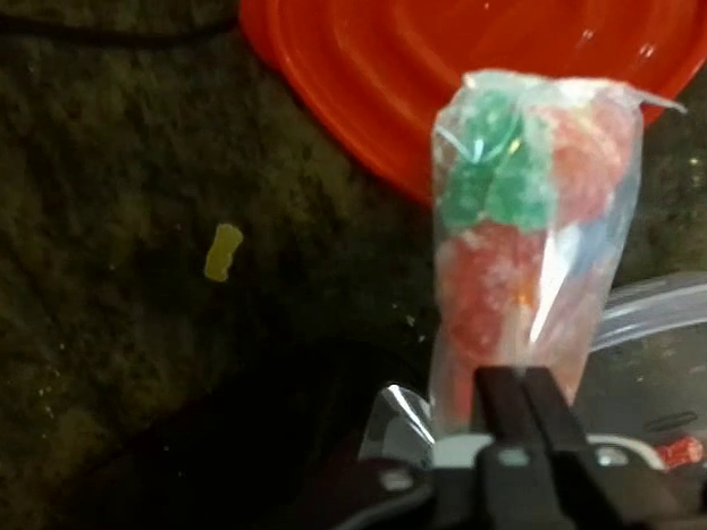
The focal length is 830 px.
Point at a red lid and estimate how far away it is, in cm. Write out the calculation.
Pixel: (388, 7)
Edges: (268, 62), (703, 62)
Size in pixels = 703 − 268 = 435 px
Real size ≈ 17.0 cm
Depth = focal length × real size / size in pixels = 830 × 17.0 / 435 = 32.4 cm
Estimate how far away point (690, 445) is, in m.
0.401
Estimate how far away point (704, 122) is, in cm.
33.8
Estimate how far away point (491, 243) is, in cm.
16.9
